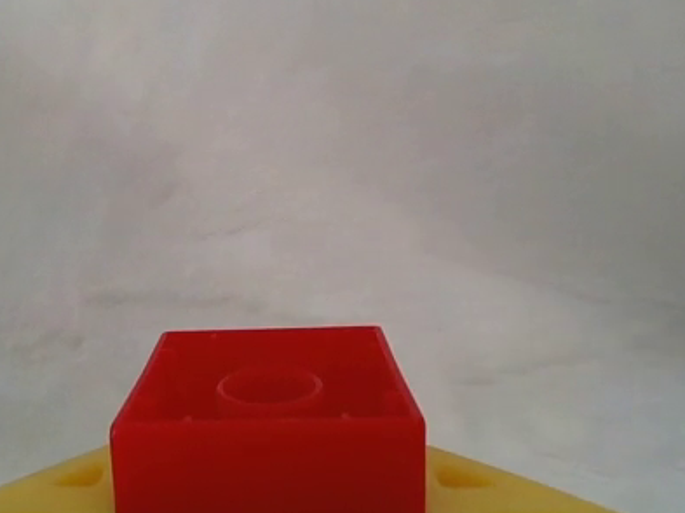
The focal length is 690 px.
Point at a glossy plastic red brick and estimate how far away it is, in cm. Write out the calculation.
Location: (267, 447)
Edge pixels: (114, 483), (424, 483)
Size in the image = 424 − 114 = 310 px
Real size ≈ 2.9 cm
Depth = focal length × real size ÷ size in the image = 690 × 2.9 ÷ 310 = 6.5 cm
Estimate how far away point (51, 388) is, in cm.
28.1
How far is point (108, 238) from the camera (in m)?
0.289
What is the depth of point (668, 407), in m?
0.219
